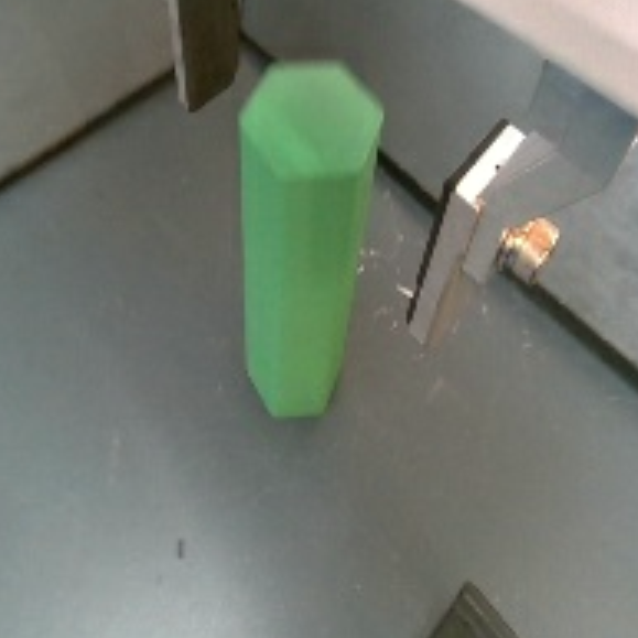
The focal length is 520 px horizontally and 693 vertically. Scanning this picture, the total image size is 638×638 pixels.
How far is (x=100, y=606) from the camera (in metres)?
0.175

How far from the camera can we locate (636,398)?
0.769 ft

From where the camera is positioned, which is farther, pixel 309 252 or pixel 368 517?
pixel 368 517

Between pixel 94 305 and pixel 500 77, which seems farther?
pixel 500 77

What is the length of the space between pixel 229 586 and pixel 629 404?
176 mm

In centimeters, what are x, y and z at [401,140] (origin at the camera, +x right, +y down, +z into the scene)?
(4.3, -7.1, 27.4)

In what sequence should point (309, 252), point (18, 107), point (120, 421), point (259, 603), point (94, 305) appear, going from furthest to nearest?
point (18, 107) > point (94, 305) > point (120, 421) > point (259, 603) > point (309, 252)

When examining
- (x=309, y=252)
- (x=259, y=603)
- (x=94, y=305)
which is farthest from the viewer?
(x=94, y=305)

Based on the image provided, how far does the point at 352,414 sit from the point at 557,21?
0.534 feet

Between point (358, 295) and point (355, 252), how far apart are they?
84 millimetres

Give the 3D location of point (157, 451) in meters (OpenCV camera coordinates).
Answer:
(-0.064, 0.039, 0.202)

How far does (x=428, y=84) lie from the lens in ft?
0.879

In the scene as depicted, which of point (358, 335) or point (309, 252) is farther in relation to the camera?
point (358, 335)

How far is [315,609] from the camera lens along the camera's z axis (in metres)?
0.183

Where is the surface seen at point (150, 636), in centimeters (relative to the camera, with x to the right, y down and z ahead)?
(-5.7, 8.0, 17.3)

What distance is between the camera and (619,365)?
23.7 centimetres

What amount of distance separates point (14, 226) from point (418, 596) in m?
0.223

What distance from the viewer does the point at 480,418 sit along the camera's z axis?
0.223 meters

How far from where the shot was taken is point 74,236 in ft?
0.809

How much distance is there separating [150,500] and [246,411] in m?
0.046

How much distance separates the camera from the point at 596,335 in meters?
0.237

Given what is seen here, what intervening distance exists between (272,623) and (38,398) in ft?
0.384

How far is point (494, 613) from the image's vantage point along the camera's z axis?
15.4cm
